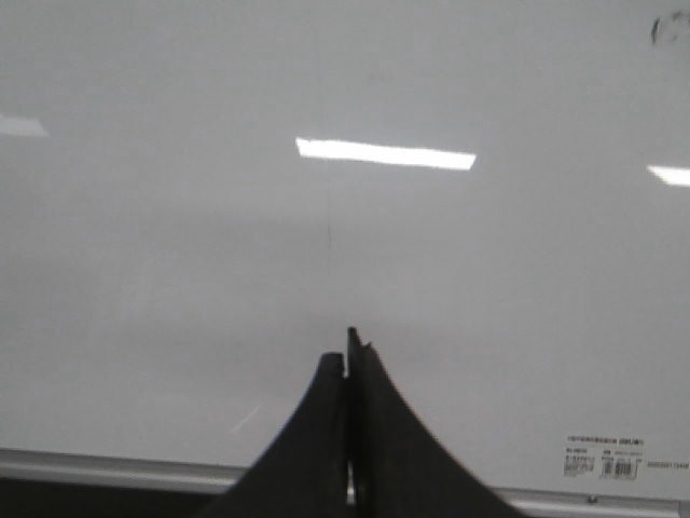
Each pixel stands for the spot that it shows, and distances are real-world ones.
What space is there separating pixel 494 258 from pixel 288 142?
13.7 centimetres

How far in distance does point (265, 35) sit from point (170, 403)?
0.728ft

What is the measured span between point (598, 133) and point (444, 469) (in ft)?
0.941

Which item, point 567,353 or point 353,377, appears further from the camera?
point 567,353

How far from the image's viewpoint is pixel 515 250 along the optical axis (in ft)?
1.024

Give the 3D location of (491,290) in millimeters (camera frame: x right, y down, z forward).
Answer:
(88, 26, 314)

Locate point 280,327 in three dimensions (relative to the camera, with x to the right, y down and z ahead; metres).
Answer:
(-0.036, 0.048, 0.316)

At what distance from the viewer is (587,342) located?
12.56 inches

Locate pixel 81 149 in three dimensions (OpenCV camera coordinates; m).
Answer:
(-0.148, -0.055, 0.306)

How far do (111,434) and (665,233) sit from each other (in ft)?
1.151

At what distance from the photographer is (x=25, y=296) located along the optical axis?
0.314m

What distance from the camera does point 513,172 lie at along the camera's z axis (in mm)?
308

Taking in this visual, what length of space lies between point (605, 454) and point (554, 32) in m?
0.252

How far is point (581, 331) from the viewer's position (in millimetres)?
318

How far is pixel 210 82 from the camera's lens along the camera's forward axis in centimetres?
30.1

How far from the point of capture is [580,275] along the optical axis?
0.314 m

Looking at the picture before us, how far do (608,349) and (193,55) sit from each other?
29.6 cm

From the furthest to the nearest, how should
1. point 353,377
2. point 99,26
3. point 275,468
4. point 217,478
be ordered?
point 217,478, point 99,26, point 353,377, point 275,468

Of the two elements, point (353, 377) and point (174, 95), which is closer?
point (353, 377)

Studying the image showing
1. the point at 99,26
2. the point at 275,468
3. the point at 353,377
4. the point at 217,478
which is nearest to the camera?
the point at 275,468

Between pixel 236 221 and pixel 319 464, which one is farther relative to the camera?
pixel 236 221

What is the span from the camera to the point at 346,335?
31.7 cm

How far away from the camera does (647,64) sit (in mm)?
303
